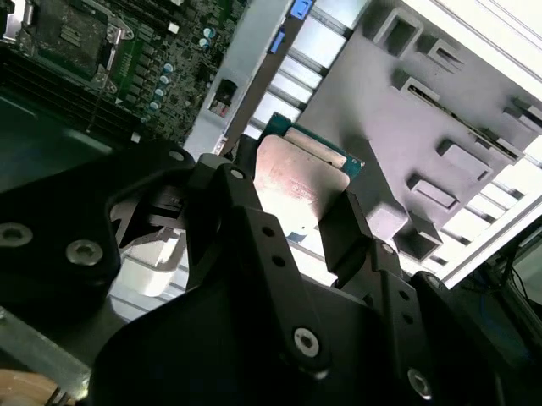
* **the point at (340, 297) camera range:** 9 cm.
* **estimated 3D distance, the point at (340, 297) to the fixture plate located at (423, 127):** 30 cm.
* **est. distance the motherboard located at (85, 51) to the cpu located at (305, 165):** 28 cm.
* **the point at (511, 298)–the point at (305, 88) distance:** 115 cm.
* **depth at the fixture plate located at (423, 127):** 34 cm.
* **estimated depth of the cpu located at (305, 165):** 14 cm.
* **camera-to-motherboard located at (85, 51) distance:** 31 cm.
